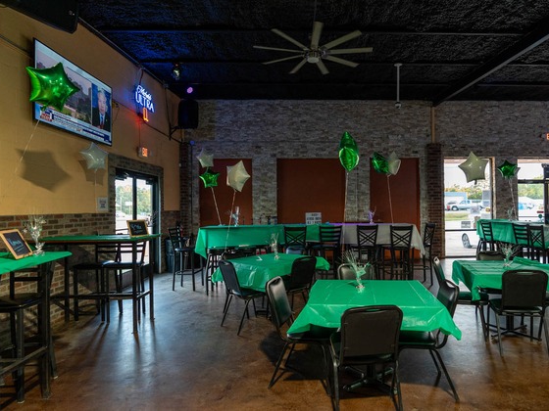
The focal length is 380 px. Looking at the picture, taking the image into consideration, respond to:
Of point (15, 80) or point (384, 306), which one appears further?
point (15, 80)

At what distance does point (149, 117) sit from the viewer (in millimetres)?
7958

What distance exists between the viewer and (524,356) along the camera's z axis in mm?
3369

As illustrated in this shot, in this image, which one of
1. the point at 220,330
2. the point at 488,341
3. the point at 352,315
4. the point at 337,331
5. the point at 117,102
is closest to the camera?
the point at 352,315

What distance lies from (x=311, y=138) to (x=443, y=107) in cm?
354

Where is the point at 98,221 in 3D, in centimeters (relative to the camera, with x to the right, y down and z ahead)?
(-255, 24, 588)

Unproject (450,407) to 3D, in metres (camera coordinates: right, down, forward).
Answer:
(1.25, 1.44, 2.59)

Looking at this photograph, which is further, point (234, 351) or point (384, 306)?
point (234, 351)

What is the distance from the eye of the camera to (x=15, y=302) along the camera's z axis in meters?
3.09

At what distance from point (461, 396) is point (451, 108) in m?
8.43

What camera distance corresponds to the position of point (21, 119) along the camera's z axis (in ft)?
14.4

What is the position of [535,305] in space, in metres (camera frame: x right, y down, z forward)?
(2.48, 0.95, 3.37)

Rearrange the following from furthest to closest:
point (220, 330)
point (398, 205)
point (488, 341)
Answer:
point (398, 205), point (220, 330), point (488, 341)

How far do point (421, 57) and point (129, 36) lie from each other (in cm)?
496

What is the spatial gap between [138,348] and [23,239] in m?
1.61

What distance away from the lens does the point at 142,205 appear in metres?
7.89

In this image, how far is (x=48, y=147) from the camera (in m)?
4.84

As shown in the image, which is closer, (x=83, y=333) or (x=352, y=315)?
(x=352, y=315)

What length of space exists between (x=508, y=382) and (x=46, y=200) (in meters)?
5.15

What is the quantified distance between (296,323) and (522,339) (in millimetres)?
2743

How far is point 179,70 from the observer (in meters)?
7.38

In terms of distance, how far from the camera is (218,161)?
9779 millimetres

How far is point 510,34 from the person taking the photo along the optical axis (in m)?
5.59
